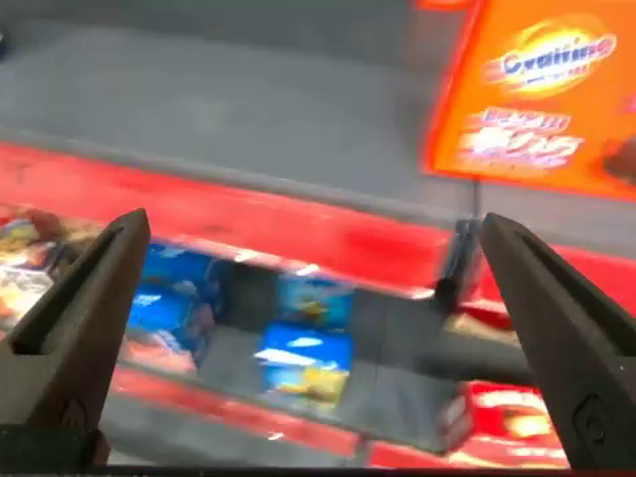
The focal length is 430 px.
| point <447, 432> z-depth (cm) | 57.0 |
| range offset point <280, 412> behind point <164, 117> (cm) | 30.1 |
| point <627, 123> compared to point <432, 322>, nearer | point <627, 123> |
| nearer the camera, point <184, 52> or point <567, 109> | point <567, 109> |
